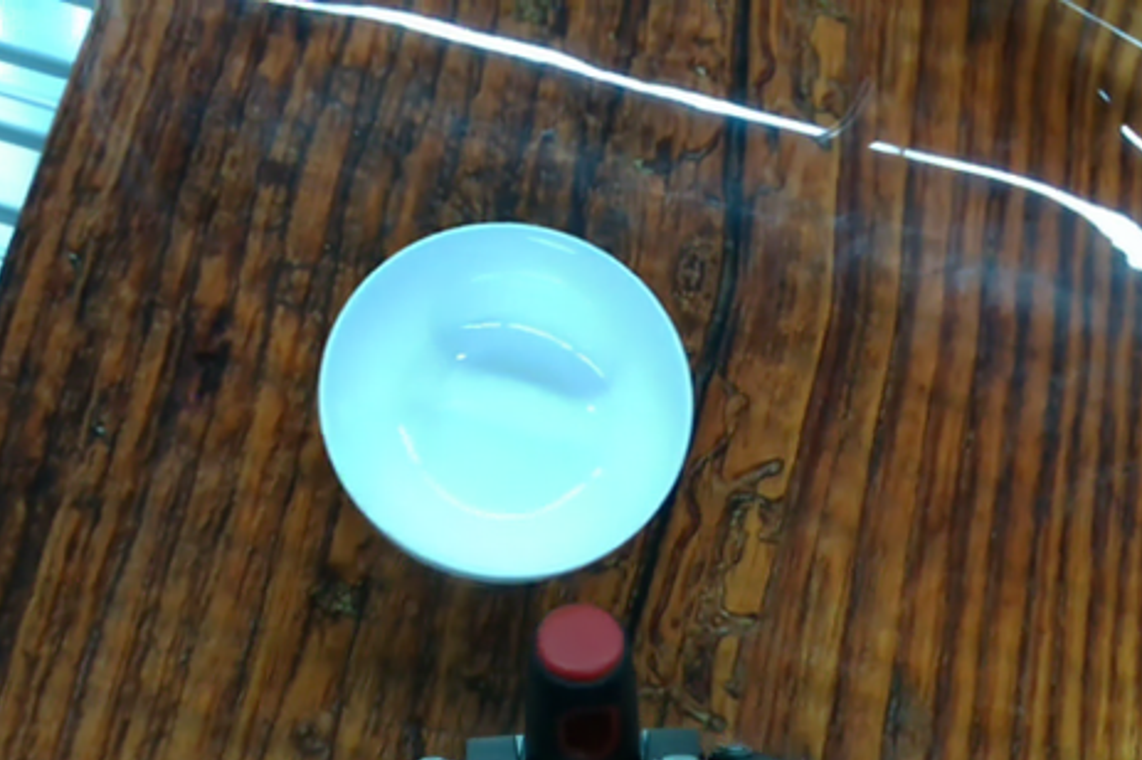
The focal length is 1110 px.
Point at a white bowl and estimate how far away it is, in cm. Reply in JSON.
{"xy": [504, 361], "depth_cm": 52.7}
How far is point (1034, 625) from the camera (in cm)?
55.3
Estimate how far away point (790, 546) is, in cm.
54.3
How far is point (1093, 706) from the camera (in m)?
0.547
